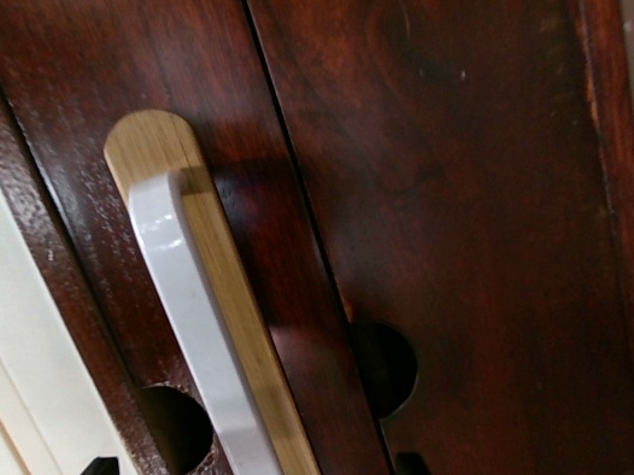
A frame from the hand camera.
the white handle left/right from fingers (millimetres; positive means right): -14
the white handle offset above or below gripper aim (wrist camera) (millimetres; positive means down): -37
